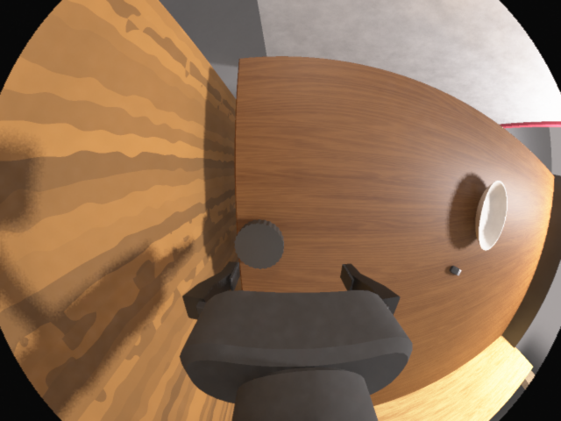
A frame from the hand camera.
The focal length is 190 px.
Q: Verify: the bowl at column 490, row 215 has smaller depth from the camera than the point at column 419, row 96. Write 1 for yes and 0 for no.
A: 0
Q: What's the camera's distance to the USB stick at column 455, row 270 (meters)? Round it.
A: 0.24 meters
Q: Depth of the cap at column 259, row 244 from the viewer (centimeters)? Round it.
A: 22 centimeters
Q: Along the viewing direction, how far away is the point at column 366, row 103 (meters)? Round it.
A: 0.19 meters
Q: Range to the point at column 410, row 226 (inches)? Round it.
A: 9 inches
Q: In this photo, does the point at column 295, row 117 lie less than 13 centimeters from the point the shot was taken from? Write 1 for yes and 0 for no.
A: 0
